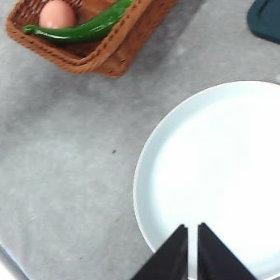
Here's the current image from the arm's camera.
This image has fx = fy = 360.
**How far must you still advance to be level with the egg at <57, 13>?
A) 45.4 inches B) 26.0 inches C) 14.9 inches**
C

**Forward gap along the tool axis between gripper tips and the green chilli at <91, 27>?
A) 3.1 inches B) 6.5 inches C) 13.8 inches D) 29.2 inches**
C

**Test item: indicate whether the egg at <57, 13> is located left or right of the gripper.
A) right B) left**
B

**what correction lines the end effector up with the green chilli at <91, 27>? horizontal and vertical
A) left by 4.6 inches; up by 2.0 inches B) left by 4.6 inches; down by 2.0 inches C) right by 4.6 inches; up by 2.0 inches D) right by 4.6 inches; down by 2.0 inches**
A

